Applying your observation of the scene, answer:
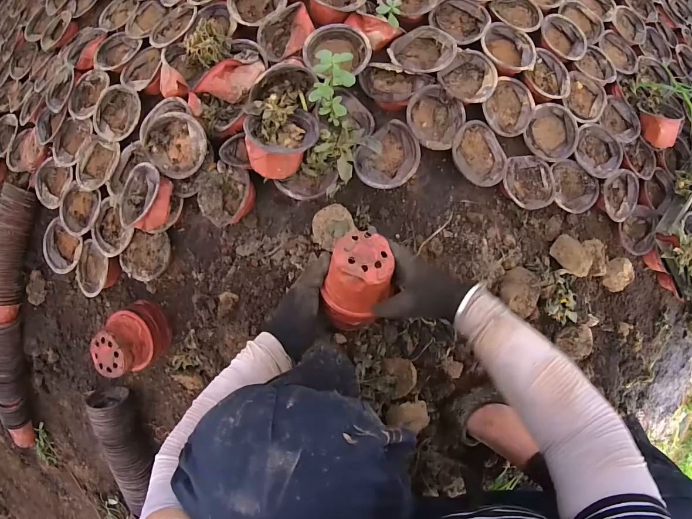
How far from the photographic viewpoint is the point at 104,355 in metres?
0.44

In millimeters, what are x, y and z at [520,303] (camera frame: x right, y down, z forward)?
(266, 64, 505)

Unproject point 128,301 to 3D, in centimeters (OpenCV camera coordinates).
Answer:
(-41.0, 6.3, 58.2)

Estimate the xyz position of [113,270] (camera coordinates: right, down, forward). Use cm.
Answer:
(-42.3, 0.7, 55.4)

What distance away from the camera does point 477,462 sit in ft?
1.89

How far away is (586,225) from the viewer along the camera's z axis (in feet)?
1.88

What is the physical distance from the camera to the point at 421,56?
518 mm

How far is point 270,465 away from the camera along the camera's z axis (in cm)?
16.4

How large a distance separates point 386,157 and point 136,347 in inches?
18.60

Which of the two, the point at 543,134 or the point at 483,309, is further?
the point at 543,134

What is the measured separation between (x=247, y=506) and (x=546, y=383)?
284mm

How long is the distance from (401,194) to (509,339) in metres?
0.31

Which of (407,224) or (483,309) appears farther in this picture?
(407,224)

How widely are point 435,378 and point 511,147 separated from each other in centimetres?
42.6

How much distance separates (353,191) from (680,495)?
0.65 m

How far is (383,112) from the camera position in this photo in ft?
1.83

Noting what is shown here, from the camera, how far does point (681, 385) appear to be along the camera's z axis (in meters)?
0.62

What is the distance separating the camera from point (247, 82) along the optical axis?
478mm

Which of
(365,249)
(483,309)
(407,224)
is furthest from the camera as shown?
(407,224)

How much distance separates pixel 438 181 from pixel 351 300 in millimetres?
266

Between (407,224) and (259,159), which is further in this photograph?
(407,224)

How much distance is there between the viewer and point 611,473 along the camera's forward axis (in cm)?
19.6

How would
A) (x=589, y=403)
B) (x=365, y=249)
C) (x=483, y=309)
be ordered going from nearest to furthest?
(x=589, y=403), (x=483, y=309), (x=365, y=249)
